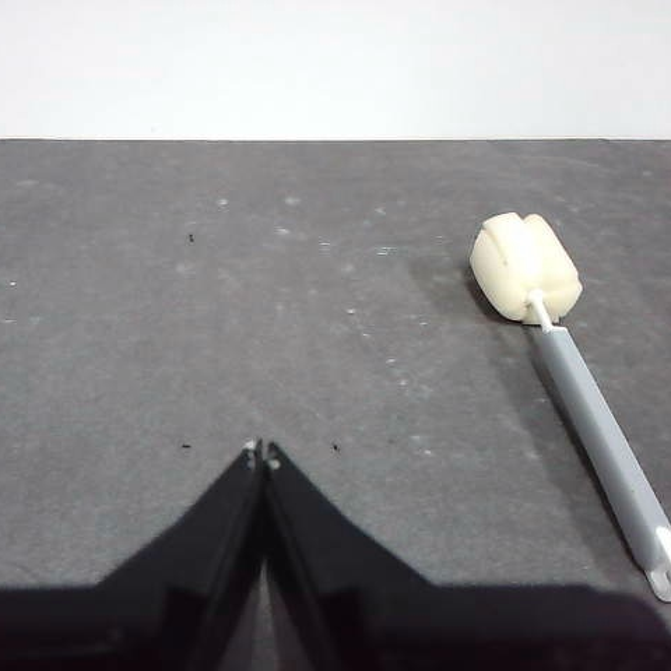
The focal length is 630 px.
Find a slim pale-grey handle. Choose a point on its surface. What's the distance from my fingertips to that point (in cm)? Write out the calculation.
Where the fingertips would meet: pixel (261, 464), depth: about 13.3 cm
Slim pale-grey handle: pixel (645, 523), depth: about 25.1 cm
Forward = object depth - fingertip depth = 25.1 - 13.3 = 11.8 cm
Right of the fingertips: about 15.1 cm
Down from the fingertips: about 4.7 cm
Total distance = sqrt(forward^2 + right^2 + down^2) = sqrt(11.8^2 + 15.1^2 + 4.7^2) = 19.7 cm
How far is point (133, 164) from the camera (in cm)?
64.5
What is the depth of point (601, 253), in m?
0.499
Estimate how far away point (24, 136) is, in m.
0.694
